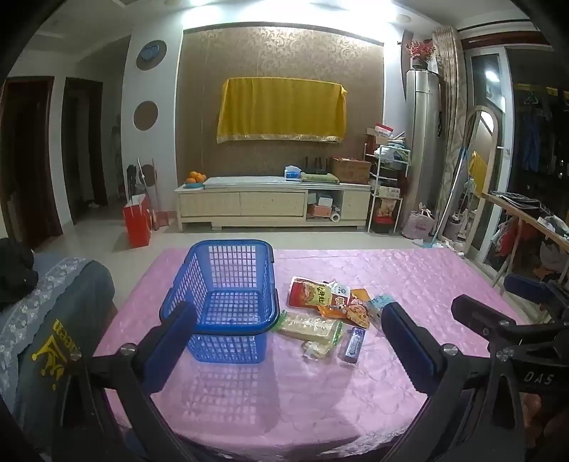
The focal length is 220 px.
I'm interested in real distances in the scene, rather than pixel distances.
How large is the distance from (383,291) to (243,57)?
2.09 m

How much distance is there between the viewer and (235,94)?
154.5cm

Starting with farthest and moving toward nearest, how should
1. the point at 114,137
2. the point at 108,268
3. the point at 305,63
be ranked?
the point at 114,137 > the point at 305,63 > the point at 108,268

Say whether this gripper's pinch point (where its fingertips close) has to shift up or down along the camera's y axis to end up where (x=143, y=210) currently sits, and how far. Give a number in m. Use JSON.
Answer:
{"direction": "up", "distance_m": 0.253}

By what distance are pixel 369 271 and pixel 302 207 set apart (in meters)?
1.24

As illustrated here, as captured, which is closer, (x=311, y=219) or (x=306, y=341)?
(x=306, y=341)

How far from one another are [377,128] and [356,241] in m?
1.10

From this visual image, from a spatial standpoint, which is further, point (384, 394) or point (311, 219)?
point (311, 219)

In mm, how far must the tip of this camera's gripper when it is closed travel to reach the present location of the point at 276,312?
175

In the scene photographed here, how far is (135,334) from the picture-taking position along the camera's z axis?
337 mm

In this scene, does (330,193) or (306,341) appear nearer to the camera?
(306,341)

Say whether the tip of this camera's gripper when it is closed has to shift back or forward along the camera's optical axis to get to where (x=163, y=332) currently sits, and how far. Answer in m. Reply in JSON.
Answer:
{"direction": "back", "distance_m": 0.054}

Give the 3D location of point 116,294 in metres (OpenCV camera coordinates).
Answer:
(-1.023, 0.335, 0.973)

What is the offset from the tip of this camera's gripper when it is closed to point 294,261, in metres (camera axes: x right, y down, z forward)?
(0.020, 0.034, 0.510)

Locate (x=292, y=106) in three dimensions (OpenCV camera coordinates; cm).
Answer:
(4.4, -115.0, 164.9)

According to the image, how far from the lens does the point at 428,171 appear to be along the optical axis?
167.1cm

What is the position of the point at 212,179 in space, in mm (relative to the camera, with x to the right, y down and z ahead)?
(-650, -512, 1779)

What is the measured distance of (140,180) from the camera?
1736 mm

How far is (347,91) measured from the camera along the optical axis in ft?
5.43

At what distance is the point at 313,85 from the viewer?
157.6 cm

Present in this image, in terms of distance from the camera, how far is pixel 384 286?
53.8cm

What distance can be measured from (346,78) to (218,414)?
2333 millimetres

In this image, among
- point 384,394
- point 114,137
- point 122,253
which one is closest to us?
point 384,394

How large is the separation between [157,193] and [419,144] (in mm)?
2561

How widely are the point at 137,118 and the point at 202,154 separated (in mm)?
839

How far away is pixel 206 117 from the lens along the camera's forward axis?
5.487ft

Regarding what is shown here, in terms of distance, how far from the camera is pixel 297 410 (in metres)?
0.25
